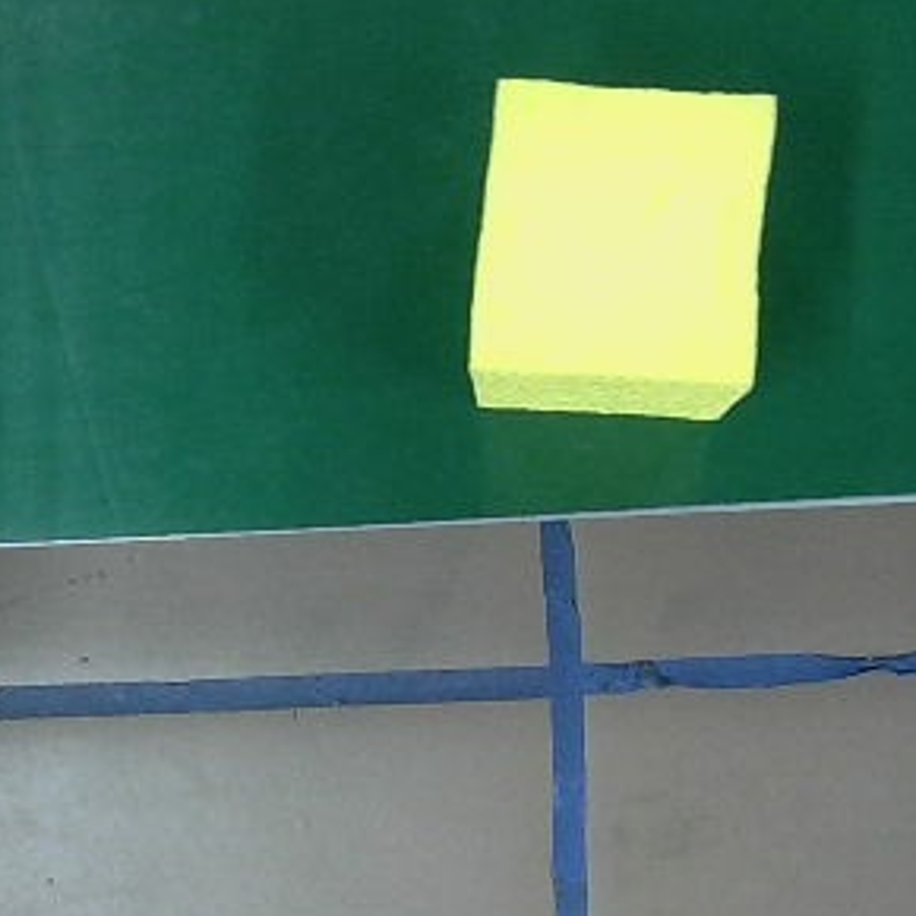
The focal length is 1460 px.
the block at x=614, y=304 grasp width = 6.3 centimeters
